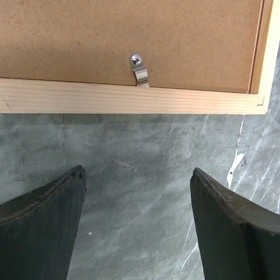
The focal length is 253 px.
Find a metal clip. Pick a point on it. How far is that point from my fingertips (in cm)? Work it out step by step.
Where the fingertips would meet: pixel (137, 171), depth ~ 14.9 cm
Metal clip: pixel (138, 69), depth ~ 14.3 cm
Forward = object depth - fingertip depth = 14.3 - 14.9 = -0.6 cm
Right of the fingertips ~ 0.1 cm
Down from the fingertips ~ -5.9 cm
Total distance = sqrt(forward**2 + right**2 + down**2) = sqrt((-0.6)**2 + 0.1**2 + (-5.9)**2) = 5.9 cm
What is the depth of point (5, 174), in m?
0.133
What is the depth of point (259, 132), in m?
0.226
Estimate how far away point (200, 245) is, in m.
0.122
